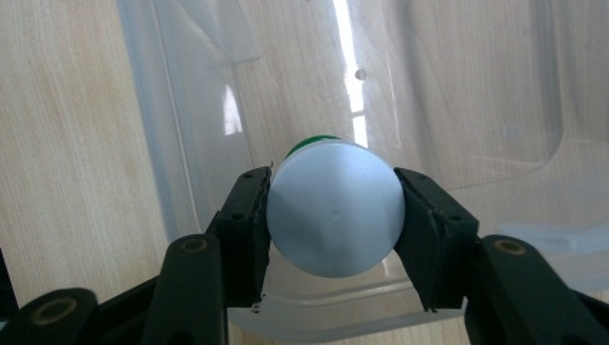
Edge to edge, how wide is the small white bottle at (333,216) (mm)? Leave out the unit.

39

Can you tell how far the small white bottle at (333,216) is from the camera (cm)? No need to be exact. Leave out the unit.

9

